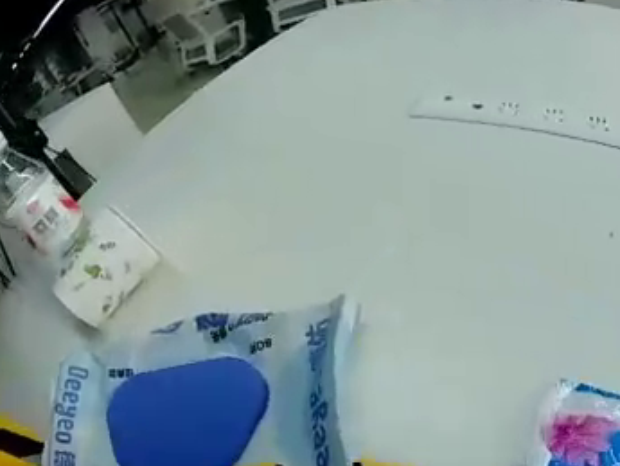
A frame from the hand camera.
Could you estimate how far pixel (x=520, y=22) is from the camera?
46.8cm
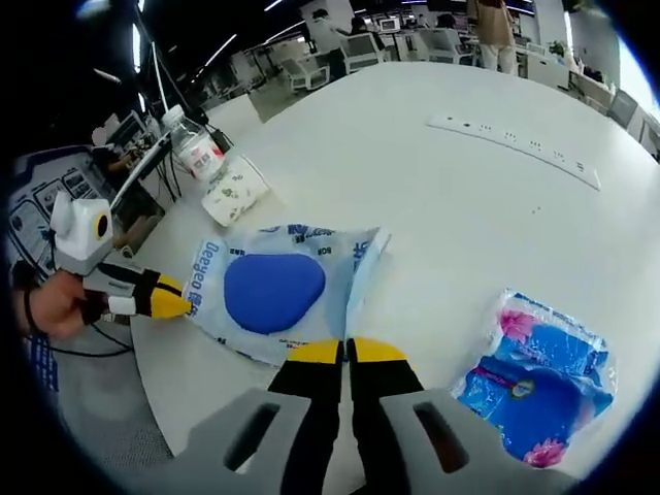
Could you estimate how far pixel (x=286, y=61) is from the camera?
212.0cm
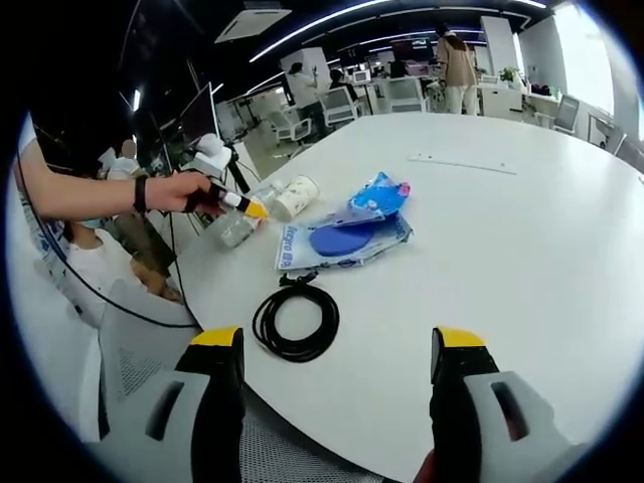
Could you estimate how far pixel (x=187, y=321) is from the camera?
29.6cm
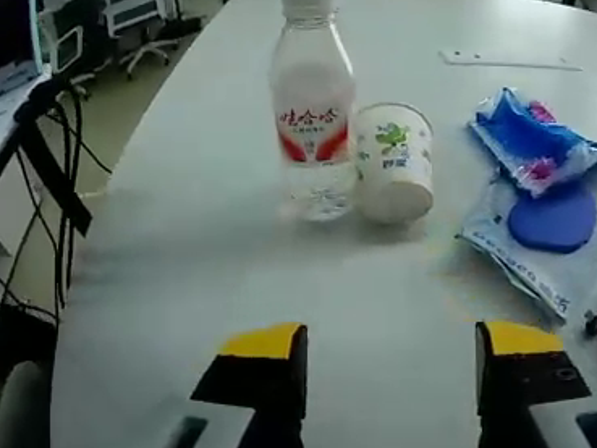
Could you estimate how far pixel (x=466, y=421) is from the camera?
15.8cm
